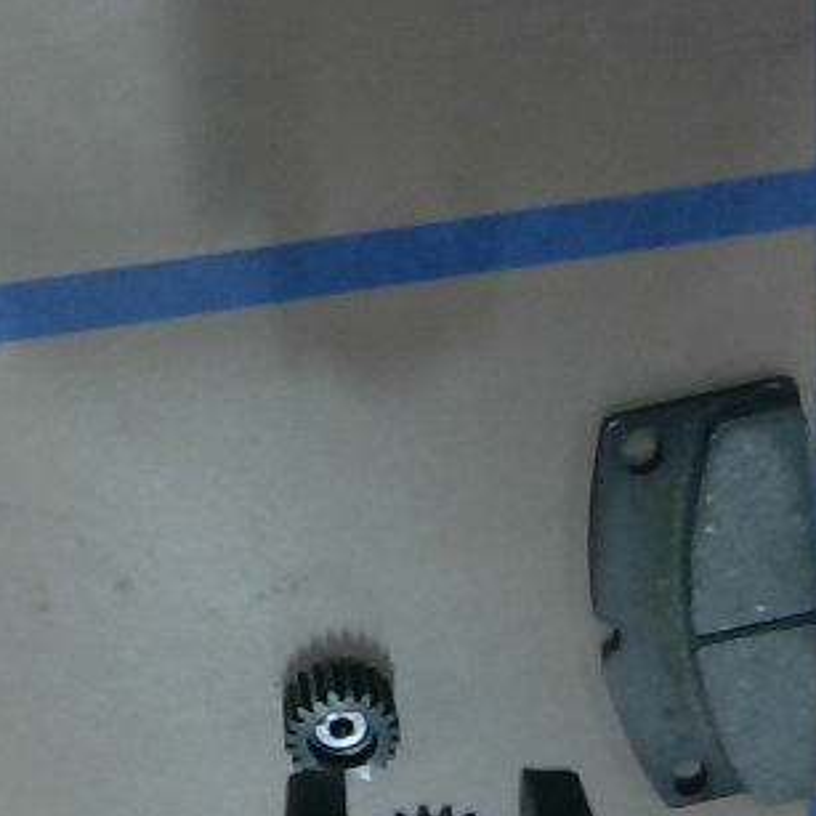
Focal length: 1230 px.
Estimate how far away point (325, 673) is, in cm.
22.9
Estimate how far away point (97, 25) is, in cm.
18.4
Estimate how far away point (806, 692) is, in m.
0.231
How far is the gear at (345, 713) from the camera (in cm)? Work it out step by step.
Real size ~ 2.0 cm
Edges: (285, 713), (397, 713)
Size in pixels = 397 - 285 = 112 px
Distance from the camera = focal length * real size / size in pixels = 1230 * 2.0 / 112 = 22.0 cm
